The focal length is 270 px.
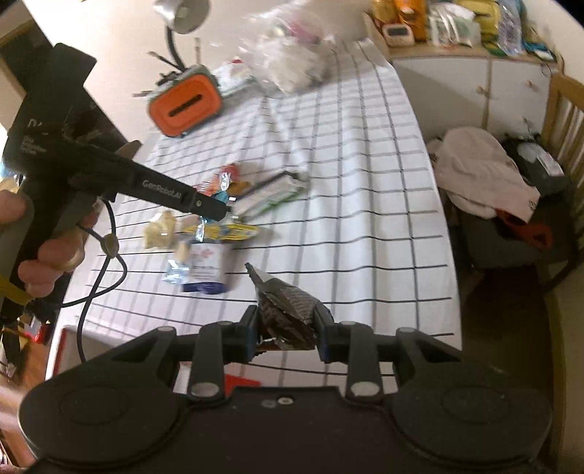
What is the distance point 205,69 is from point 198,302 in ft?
1.922

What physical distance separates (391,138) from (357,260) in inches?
8.94

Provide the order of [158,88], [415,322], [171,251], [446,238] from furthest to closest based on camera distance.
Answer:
[158,88]
[171,251]
[446,238]
[415,322]

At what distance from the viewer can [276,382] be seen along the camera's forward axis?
0.261m

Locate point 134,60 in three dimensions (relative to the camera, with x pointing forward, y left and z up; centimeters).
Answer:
(81.1, 64.2, 79.0)

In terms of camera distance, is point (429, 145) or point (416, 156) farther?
point (429, 145)

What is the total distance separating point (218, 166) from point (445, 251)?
0.430 meters

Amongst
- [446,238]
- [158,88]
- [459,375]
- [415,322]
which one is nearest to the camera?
[459,375]

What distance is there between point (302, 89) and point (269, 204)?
364 millimetres

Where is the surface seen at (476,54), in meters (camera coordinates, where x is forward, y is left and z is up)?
(0.435, -0.496, 0.502)

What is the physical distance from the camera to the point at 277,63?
0.509 m

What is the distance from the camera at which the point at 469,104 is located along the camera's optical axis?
0.563 m

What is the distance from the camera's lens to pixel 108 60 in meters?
0.788

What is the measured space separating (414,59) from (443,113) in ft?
0.638

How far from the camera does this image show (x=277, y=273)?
0.335 meters

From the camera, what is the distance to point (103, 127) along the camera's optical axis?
2.565 metres

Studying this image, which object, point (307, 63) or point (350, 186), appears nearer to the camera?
point (350, 186)

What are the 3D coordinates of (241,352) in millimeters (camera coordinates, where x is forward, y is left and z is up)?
(90, 16, -37)

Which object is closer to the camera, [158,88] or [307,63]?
[307,63]

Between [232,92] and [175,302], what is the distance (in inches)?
25.76

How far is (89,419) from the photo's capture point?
0.122 feet

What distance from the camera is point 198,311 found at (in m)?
0.346

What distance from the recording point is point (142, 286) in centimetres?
41.3
